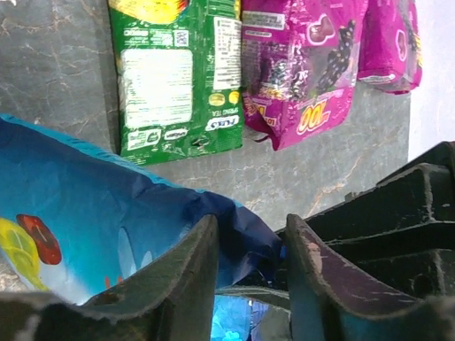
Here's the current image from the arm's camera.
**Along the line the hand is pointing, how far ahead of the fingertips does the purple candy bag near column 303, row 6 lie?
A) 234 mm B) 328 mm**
A

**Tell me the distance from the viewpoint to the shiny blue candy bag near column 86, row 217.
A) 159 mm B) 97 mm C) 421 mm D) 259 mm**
A

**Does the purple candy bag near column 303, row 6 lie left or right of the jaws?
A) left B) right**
B

